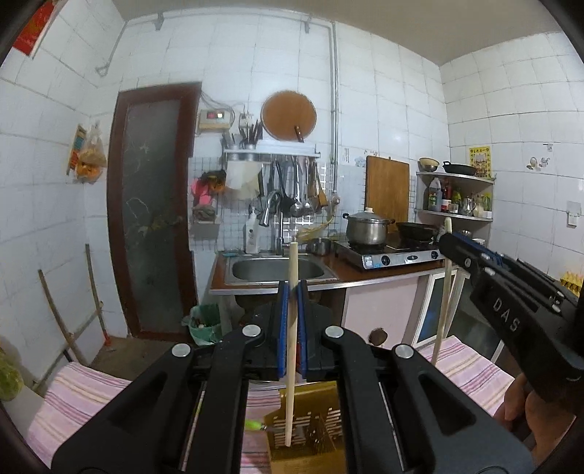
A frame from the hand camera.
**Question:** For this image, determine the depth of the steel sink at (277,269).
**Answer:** 44.5 inches

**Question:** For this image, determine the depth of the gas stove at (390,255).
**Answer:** 44.3 inches

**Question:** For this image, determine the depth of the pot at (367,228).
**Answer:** 46.2 inches

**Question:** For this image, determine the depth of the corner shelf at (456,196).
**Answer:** 60.5 inches

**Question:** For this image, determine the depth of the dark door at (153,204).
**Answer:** 49.4 inches

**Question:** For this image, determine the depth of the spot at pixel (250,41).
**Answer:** 46.0 inches

